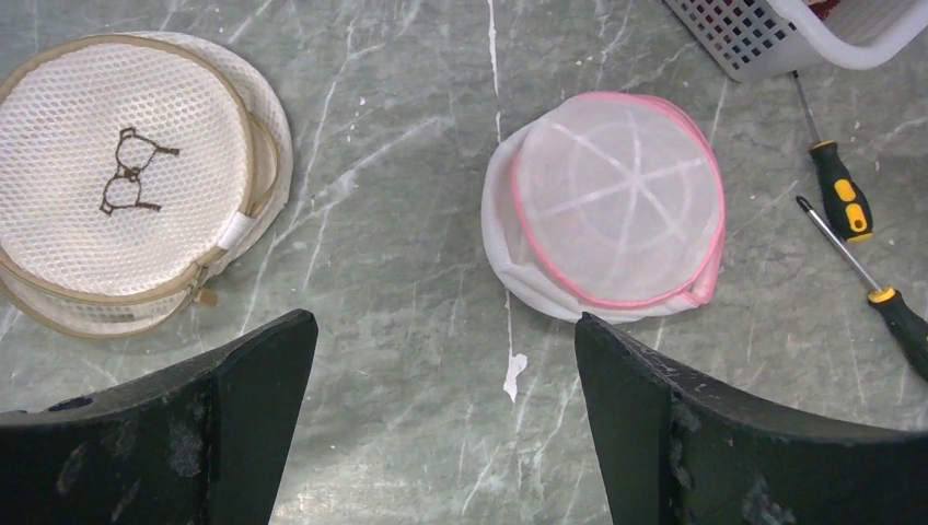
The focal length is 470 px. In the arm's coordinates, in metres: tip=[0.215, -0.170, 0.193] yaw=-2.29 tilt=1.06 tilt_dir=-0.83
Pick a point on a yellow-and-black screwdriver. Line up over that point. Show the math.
Yellow-and-black screwdriver: pixel (906, 325)
Going straight down, the gripper lands at: (402, 332)
Error right in the image ≈ 0.394 m
Error up in the image ≈ 0.010 m
Image right, in the arm's axes = (cos(yaw), sin(yaw)) = (cos(-2.29), sin(-2.29)) = (-0.659, -0.752)
Image up, in the arm's axes = (-sin(yaw), cos(yaw)) = (0.752, -0.659)
Move = error right × image right + error up × image up = 0.394 × (-0.659, -0.752) + 0.010 × (0.752, -0.659) = (-0.252, -0.303) m
Target = tip + move = (0.215, -0.170) + (-0.252, -0.303) = (-0.037, -0.473) m
Length of the move = √((-0.252)² + (-0.303)²) = 0.394 m
Lined up before the move (within 0.02 m)? 0.394 ≥ 0.02, so no
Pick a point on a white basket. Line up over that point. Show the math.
White basket: pixel (765, 37)
Going straight down, the gripper lands at: (402, 332)
Error right in the image ≈ 0.239 m
Error up in the image ≈ 0.204 m
Image right, in the arm's axes = (cos(yaw), sin(yaw)) = (cos(-2.29), sin(-2.29)) = (-0.659, -0.752)
Image up, in the arm's axes = (-sin(yaw), cos(yaw)) = (0.752, -0.659)
Move = error right × image right + error up × image up = 0.239 × (-0.659, -0.752) + 0.204 × (0.752, -0.659) = (-0.004, -0.314) m
Target = tip + move = (0.215, -0.170) + (-0.004, -0.314) = (0.211, -0.484) m
Length of the move = √((-0.004)² + (-0.314)²) = 0.314 m
Lined up before the move (within 0.02 m)? 0.314 ≥ 0.02, so no
